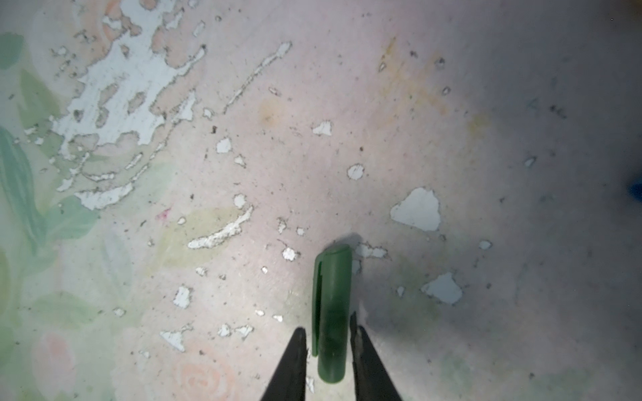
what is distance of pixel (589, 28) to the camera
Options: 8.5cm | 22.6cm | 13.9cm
8.5cm
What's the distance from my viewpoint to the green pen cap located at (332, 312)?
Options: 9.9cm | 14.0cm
9.9cm
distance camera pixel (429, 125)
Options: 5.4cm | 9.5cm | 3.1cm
9.5cm
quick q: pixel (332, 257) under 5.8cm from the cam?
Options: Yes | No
No
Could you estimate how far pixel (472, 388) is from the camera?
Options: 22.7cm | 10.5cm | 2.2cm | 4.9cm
10.5cm
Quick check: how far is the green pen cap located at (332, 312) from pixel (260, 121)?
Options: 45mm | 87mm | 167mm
87mm
